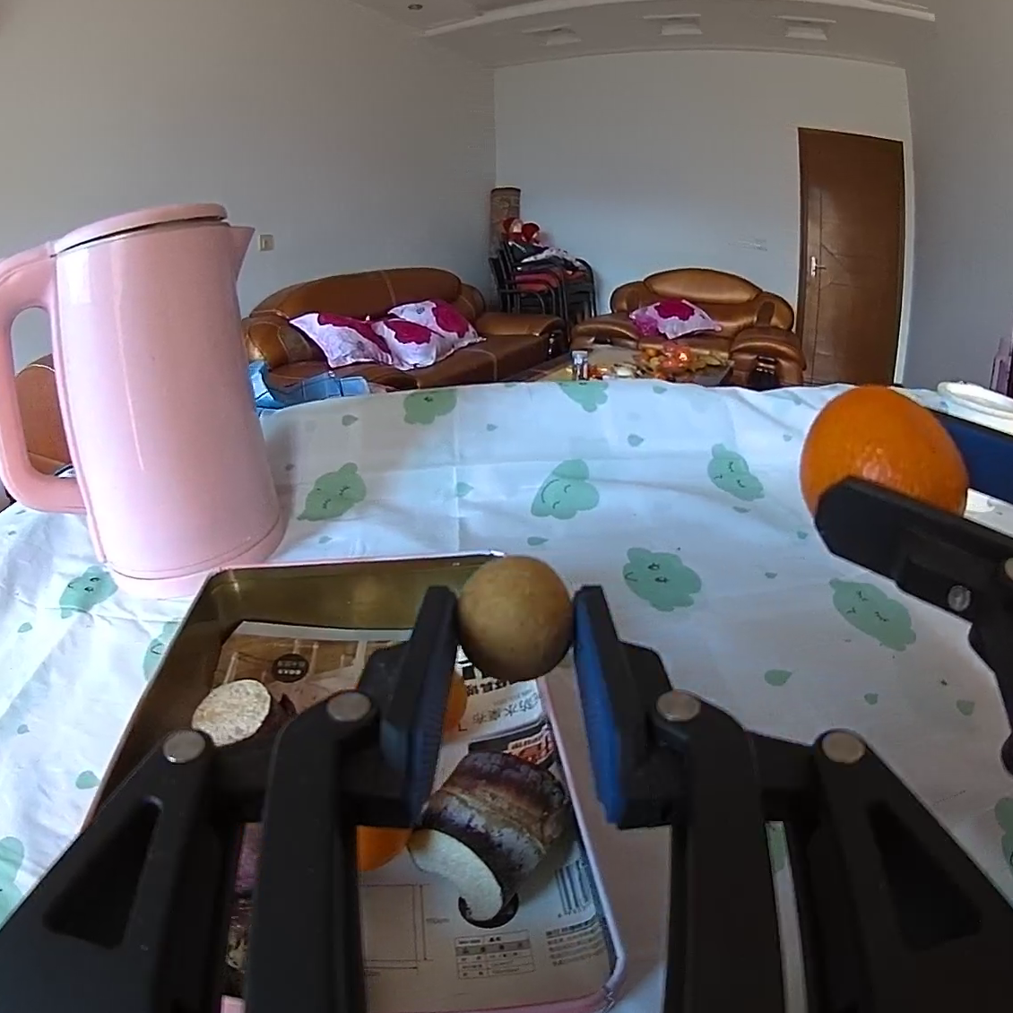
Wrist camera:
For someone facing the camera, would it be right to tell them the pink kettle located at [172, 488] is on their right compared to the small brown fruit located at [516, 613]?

yes

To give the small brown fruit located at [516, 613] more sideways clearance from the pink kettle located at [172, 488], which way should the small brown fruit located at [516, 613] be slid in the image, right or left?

right

